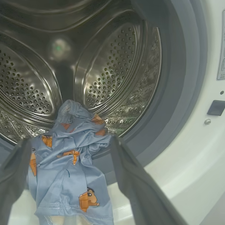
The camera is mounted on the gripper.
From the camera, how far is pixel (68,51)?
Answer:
Around 516 millimetres
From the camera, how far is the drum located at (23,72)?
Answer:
Around 511 millimetres
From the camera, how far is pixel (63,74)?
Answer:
Around 543 millimetres
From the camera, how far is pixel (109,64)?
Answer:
Around 573 millimetres
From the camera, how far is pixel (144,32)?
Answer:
Around 549 millimetres
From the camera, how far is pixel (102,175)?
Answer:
Around 269 millimetres
